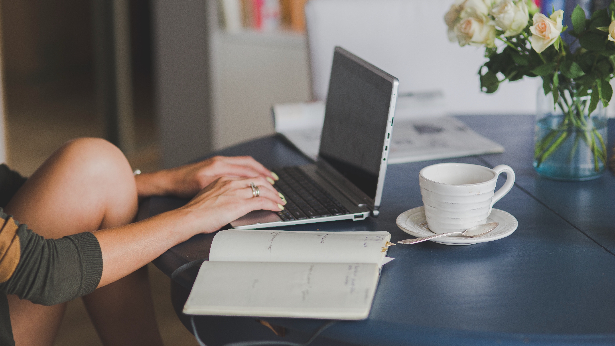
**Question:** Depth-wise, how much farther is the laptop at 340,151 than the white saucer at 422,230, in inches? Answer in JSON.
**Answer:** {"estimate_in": 7.4}

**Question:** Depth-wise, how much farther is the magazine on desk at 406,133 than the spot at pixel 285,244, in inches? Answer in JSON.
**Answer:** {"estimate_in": 19.3}

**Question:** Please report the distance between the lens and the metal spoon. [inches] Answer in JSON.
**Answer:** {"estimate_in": 37.4}

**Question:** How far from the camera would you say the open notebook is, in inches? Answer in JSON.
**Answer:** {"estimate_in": 33.9}

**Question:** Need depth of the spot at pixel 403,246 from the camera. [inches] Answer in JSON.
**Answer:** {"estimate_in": 37.7}

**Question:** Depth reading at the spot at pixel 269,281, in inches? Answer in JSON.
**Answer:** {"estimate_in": 33.5}

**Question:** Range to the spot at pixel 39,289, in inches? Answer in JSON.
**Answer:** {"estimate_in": 35.6}

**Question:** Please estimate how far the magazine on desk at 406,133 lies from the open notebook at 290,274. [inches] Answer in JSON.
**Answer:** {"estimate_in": 23.6}

